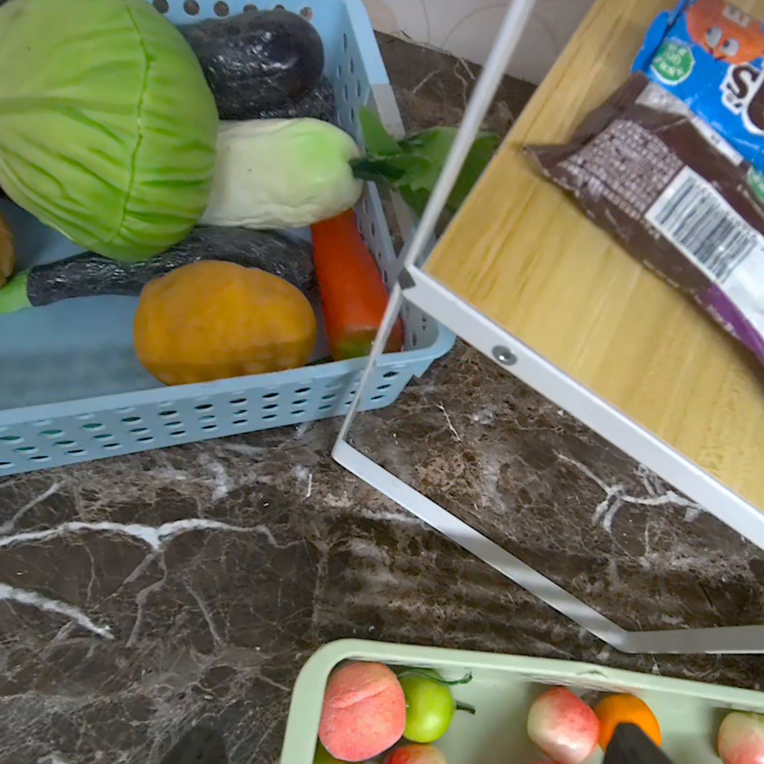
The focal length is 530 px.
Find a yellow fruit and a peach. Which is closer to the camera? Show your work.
Yellow fruit: pixel (225, 319), depth ≈ 23.5 cm
Peach: pixel (561, 718), depth ≈ 26.0 cm
Comparison: 23.5 < 26.0
Answer: yellow fruit
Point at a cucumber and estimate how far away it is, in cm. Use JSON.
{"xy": [79, 276], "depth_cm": 26.4}
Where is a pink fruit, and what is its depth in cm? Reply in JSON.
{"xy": [414, 761], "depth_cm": 23.9}
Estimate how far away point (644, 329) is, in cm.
16.9
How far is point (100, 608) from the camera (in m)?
0.25
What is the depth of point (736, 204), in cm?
16.0
